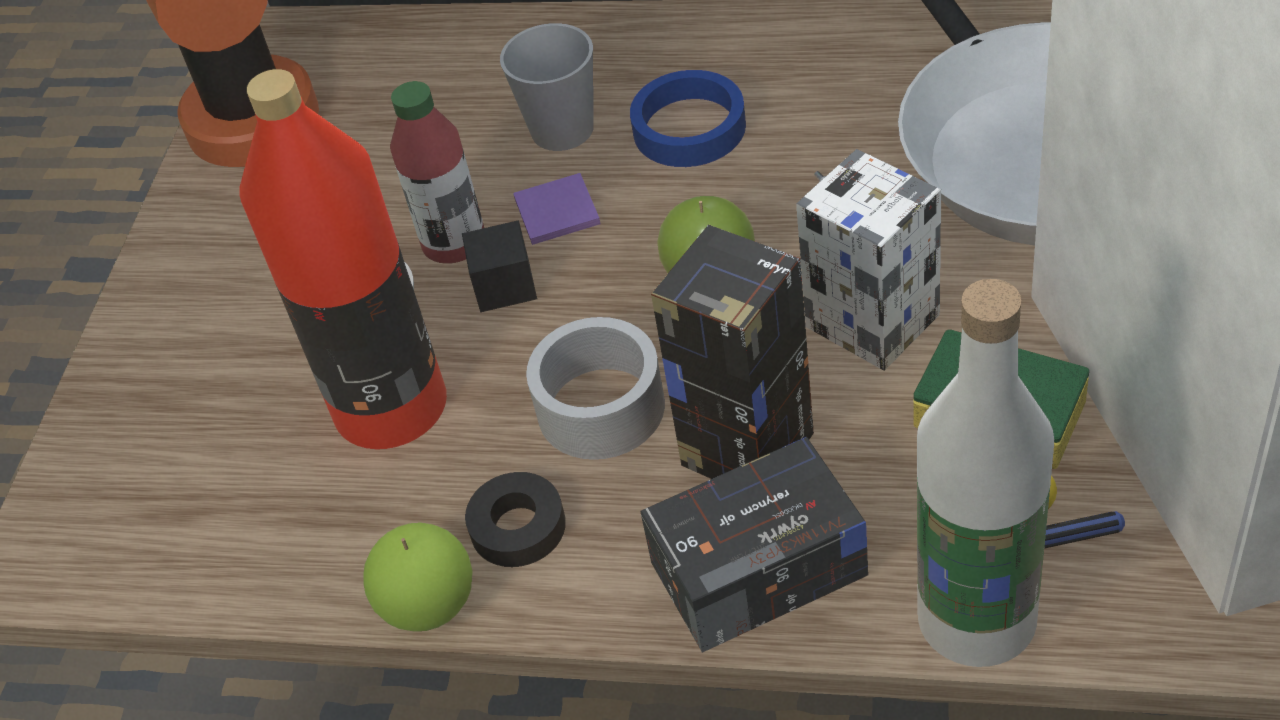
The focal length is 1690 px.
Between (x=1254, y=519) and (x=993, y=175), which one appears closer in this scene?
(x=1254, y=519)

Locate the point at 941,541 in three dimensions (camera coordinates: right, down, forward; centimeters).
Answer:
(17.6, 10.6, 98.2)

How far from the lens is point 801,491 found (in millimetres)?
1096

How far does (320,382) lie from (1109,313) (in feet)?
1.80

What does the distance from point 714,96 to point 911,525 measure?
0.47m

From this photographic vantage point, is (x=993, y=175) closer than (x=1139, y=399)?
No

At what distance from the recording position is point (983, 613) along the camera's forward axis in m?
1.02

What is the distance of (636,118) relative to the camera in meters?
1.42

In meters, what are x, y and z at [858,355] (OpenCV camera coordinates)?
(0.161, -0.003, 1.245)

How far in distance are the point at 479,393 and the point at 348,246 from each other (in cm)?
21.0

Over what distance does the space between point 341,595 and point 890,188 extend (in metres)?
0.47

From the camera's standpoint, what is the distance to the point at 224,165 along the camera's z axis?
1.47 meters

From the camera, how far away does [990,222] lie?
1.28m

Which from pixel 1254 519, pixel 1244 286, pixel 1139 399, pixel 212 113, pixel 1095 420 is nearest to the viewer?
pixel 1244 286

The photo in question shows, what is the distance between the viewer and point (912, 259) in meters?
1.18

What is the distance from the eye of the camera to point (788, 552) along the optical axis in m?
1.07

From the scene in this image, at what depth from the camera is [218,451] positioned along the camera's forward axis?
1.26 m
